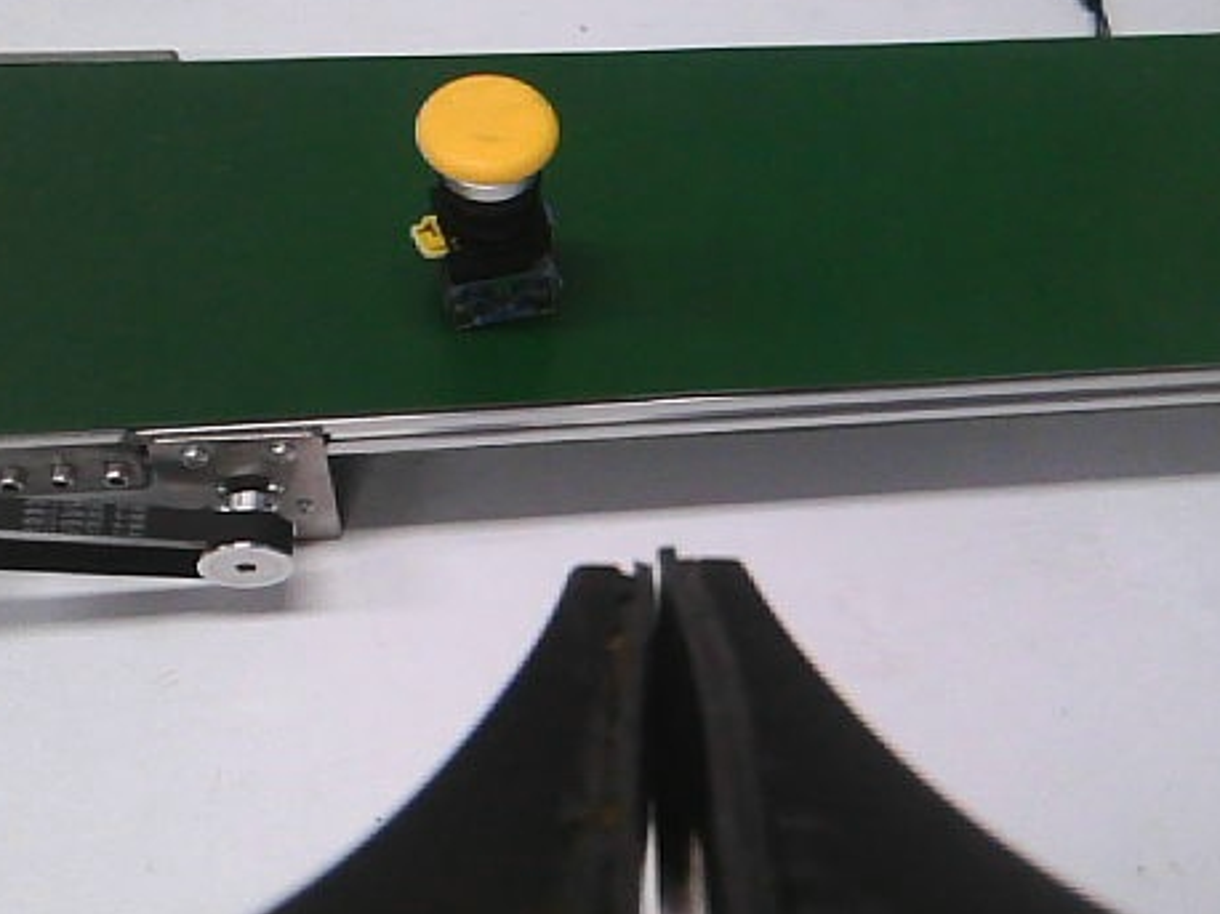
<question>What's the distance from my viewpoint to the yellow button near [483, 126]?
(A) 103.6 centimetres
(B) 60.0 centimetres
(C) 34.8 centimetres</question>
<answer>C</answer>
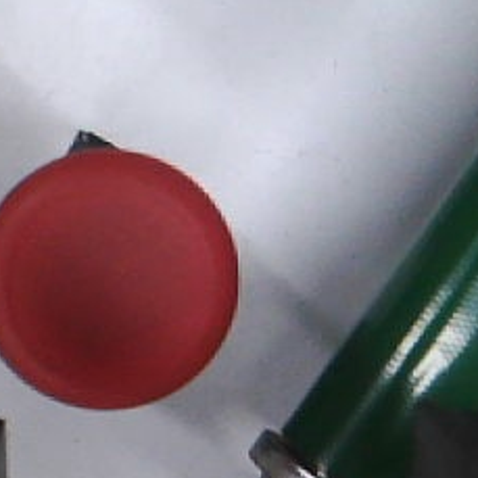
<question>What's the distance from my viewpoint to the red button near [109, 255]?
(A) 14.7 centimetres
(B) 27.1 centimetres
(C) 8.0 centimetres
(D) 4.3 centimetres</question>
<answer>A</answer>
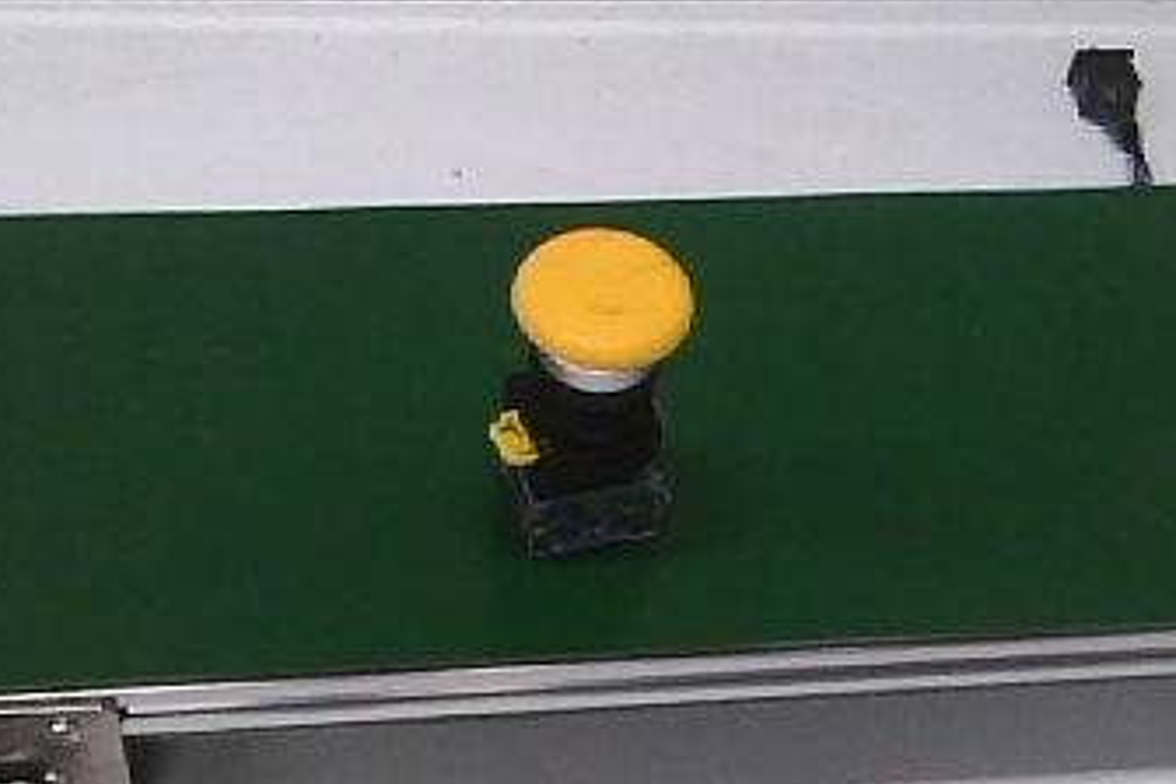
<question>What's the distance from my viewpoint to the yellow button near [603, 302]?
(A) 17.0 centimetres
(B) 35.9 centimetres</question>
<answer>B</answer>
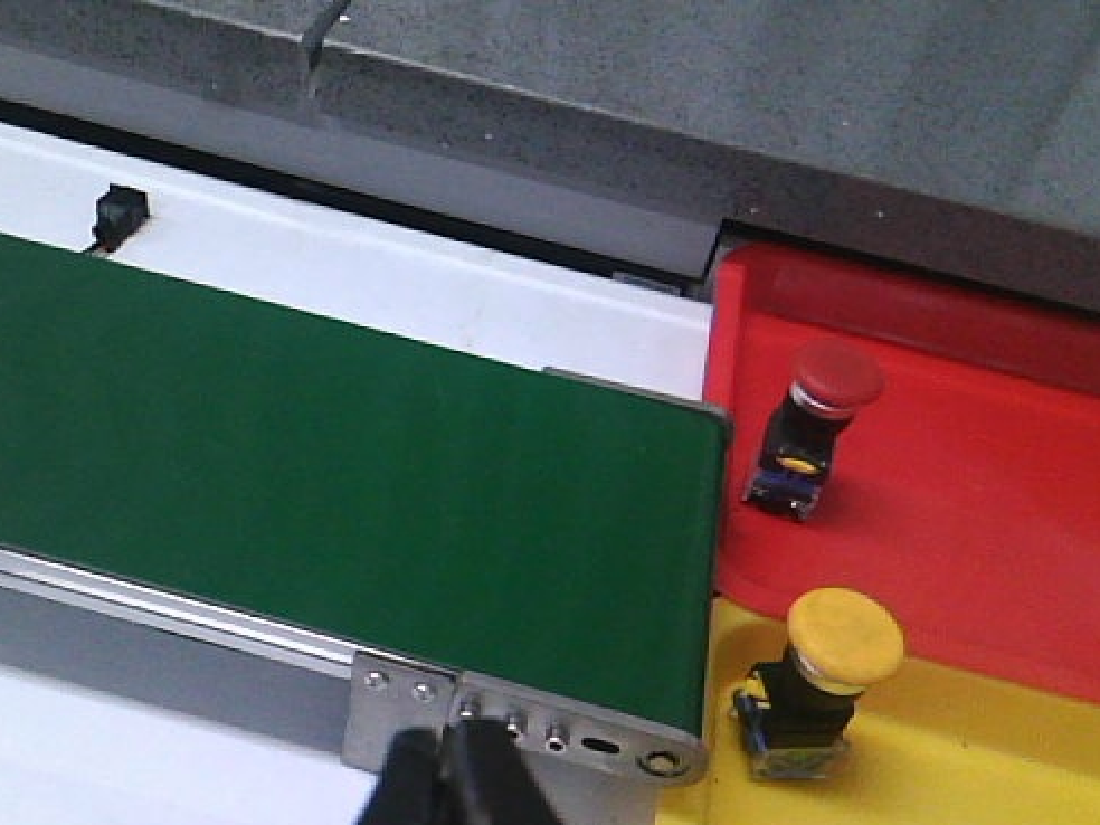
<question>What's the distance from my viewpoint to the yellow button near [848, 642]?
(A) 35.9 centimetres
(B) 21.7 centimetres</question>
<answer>A</answer>
